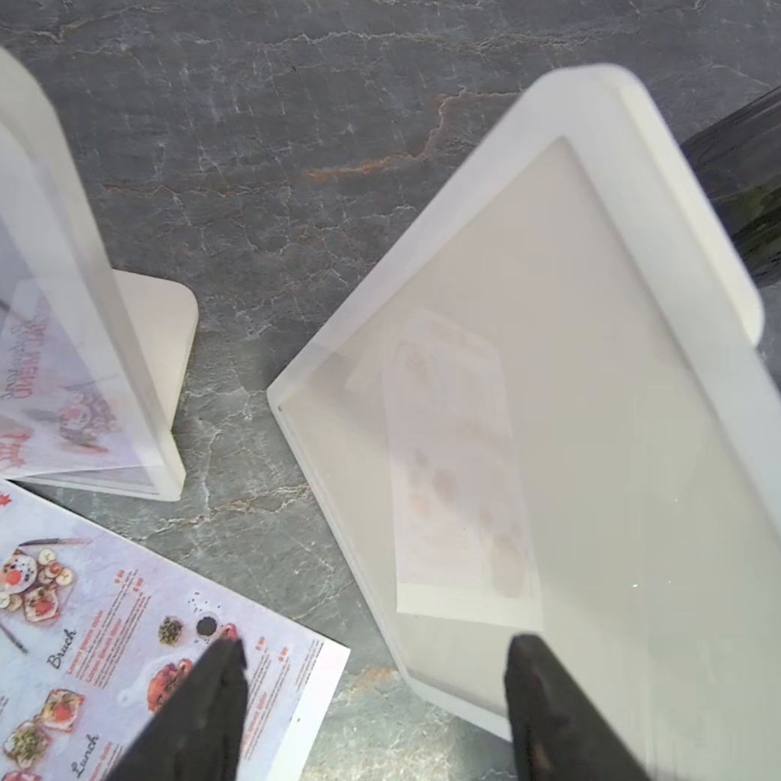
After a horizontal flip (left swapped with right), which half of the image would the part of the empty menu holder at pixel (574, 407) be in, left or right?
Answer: Left
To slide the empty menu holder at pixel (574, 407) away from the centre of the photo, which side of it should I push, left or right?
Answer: Left
